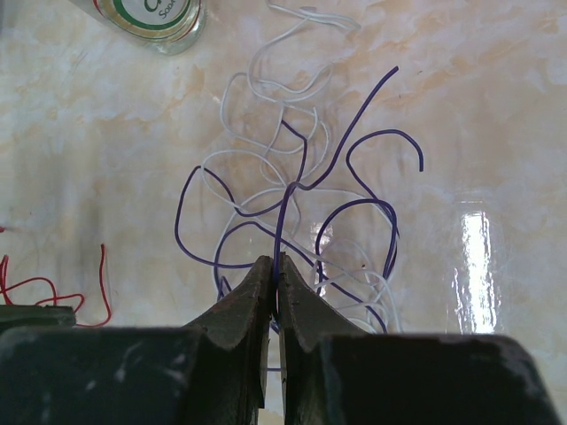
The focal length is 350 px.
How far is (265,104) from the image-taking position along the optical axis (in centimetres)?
23.1

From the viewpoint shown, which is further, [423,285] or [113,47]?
[113,47]

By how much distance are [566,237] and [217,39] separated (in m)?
0.25

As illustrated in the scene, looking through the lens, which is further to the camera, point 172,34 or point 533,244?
point 172,34

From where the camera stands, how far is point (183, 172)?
0.811ft

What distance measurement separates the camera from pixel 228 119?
239mm

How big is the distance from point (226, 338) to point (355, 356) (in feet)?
0.14

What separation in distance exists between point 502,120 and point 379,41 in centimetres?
8.5

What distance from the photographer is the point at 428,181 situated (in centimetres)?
19.9

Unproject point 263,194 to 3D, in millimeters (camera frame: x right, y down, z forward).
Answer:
(-13, -14, 229)

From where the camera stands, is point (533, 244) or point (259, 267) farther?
point (533, 244)

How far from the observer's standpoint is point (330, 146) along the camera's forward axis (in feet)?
0.71

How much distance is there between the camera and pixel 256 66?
0.23 meters

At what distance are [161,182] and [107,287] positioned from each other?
0.09m

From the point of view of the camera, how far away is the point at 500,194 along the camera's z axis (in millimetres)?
188

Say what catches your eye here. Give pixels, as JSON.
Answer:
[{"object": "white cable", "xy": [301, 14]}, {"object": "dark blue cable", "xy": [292, 188]}]

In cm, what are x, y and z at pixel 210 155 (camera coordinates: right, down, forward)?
(-5.1, -4.2, 24.2)

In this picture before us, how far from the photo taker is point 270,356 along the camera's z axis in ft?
0.73
